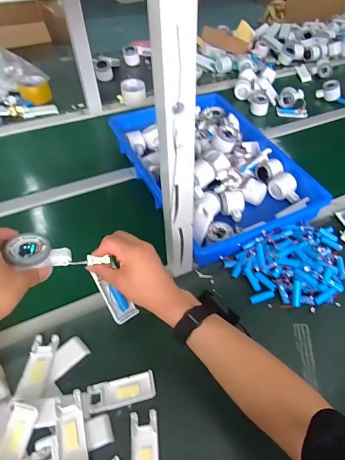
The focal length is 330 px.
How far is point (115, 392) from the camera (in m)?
0.528
